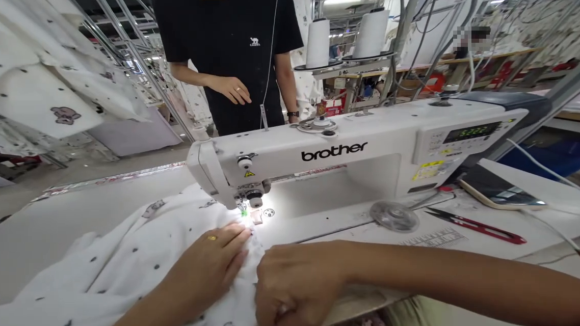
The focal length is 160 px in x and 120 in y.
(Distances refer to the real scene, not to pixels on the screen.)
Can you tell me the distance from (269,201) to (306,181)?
4.61 inches

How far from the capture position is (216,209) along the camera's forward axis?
312 mm

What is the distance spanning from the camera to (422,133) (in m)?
0.23

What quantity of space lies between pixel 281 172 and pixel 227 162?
0.07 m

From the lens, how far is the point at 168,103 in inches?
71.12

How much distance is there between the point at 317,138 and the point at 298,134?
2.6 centimetres

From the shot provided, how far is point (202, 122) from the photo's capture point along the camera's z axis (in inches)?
80.31

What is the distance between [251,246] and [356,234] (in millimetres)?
180

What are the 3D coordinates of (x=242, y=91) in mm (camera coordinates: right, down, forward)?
(-156, -310, 489)

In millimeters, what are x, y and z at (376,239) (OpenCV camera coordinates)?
(137, 164, 292)

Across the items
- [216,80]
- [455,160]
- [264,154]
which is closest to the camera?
[264,154]

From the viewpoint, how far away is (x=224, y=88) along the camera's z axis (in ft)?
1.55

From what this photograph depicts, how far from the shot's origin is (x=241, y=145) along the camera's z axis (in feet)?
0.63

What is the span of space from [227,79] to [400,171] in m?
0.56

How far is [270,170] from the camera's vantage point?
0.680ft

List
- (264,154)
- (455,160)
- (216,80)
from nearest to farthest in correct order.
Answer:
(264,154), (455,160), (216,80)

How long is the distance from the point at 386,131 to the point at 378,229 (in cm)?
22.2

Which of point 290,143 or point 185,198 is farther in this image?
point 185,198

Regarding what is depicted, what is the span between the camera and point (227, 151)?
0.596ft

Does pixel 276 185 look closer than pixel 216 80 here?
Yes

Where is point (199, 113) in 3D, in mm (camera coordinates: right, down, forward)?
(-1156, -844, 1850)

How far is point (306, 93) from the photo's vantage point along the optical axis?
838 millimetres
